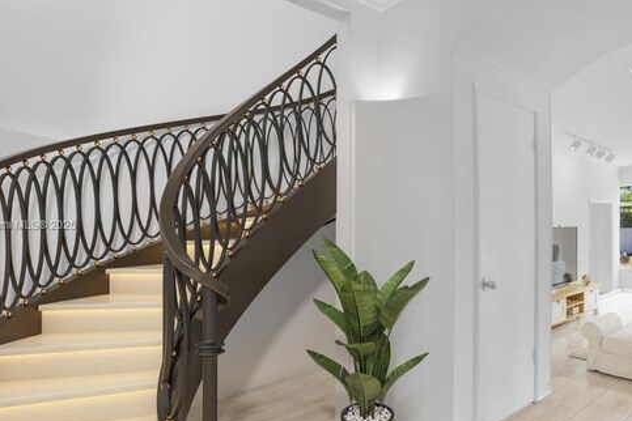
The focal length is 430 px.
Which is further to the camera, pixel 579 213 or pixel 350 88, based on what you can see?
pixel 579 213

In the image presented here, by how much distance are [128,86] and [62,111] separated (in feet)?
2.01

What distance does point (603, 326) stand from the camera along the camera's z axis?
4089 millimetres

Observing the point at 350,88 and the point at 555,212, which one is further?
the point at 555,212

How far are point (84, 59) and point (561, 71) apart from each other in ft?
13.3

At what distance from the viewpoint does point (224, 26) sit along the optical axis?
4.69m

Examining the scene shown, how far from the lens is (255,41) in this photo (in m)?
4.82

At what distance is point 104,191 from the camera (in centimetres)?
373

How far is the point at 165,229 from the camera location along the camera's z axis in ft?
6.74

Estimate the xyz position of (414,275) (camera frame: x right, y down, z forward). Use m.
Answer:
(0.66, 0.43, 2.84)

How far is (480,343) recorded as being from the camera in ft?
9.43

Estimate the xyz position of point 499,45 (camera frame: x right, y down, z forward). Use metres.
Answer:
(1.25, -1.13, 2.95)

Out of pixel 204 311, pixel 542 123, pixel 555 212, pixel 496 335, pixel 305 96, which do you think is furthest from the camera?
pixel 555 212

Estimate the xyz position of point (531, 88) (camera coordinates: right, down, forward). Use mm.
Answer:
(1754, -990, 3491)

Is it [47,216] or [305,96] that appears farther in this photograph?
[305,96]

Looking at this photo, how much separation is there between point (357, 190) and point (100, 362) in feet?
6.46

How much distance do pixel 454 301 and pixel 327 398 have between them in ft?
5.42

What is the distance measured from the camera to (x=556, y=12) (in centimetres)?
274

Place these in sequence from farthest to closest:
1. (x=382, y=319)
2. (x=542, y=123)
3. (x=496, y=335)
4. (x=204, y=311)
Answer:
(x=542, y=123) > (x=496, y=335) > (x=382, y=319) > (x=204, y=311)

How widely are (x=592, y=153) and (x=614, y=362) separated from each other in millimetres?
4362

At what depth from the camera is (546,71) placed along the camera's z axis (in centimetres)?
342

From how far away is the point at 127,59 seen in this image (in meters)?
4.06

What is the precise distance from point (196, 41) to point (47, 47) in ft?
4.44
